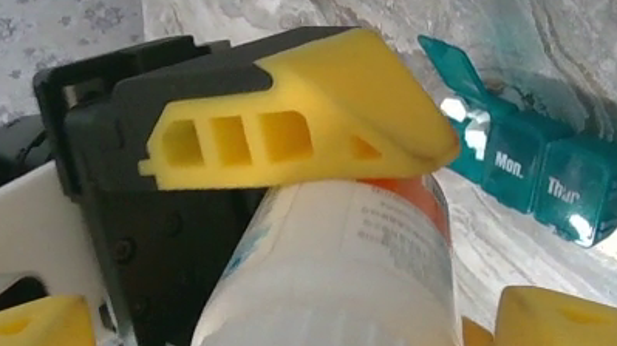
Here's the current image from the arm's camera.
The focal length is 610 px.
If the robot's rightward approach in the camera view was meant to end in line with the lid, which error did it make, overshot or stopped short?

stopped short

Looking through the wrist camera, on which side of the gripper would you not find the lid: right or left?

left

